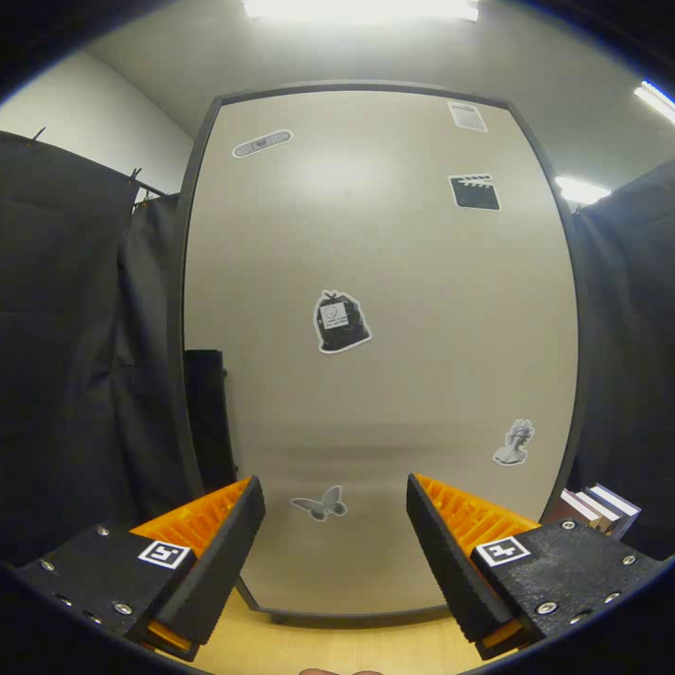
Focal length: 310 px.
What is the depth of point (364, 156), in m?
0.218
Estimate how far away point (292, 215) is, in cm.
22.3
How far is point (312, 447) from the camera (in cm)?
23.1
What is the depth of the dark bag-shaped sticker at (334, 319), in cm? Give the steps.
Real size ≈ 3.7 cm
Endpoints: (315, 327), (361, 310)
Size in the image = √((361 - 315)² + (327 - 310)²) = 49 px
Distance = focal length · real size / size in the image = 310 · 3.7 / 49 = 23.4 cm
